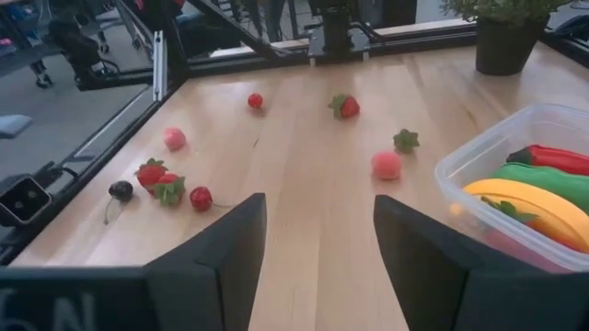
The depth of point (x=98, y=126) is 298 cm.
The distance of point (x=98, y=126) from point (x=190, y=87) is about 292 cm.
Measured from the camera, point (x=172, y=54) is 67 cm away.
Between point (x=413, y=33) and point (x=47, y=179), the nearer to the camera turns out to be point (x=47, y=179).
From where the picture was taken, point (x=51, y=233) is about 34 cm away.
